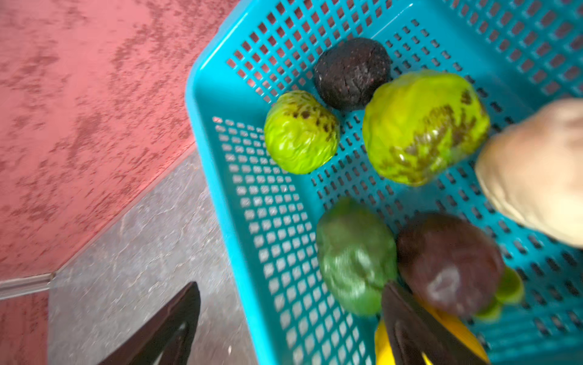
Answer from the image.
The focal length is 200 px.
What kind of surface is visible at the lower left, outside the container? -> A plain grey surface
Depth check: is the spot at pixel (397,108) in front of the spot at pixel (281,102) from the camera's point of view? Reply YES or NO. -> YES.
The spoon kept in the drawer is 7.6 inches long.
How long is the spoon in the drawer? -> 7.6 inches
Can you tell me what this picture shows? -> A blue perforated plastic basket holds several items that look like toy or real fruits and vegetables, with dark gripper fingers at the bottom edge.
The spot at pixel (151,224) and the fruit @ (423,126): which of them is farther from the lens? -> The spot at pixel (151,224).
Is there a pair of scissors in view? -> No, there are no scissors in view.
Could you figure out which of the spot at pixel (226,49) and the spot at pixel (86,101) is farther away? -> The spot at pixel (86,101).
